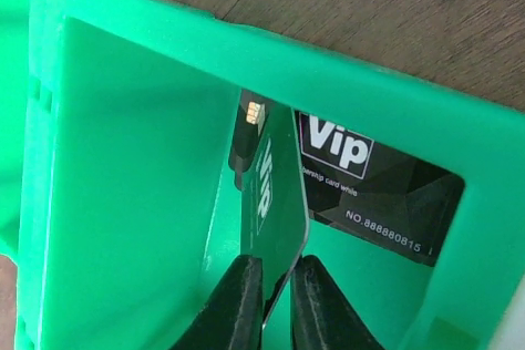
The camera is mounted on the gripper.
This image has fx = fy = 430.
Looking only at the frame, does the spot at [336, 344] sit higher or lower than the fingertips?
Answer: lower
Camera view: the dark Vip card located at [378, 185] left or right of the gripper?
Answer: right
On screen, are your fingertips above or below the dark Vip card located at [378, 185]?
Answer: below
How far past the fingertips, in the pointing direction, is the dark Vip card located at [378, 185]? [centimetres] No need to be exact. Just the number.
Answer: 5
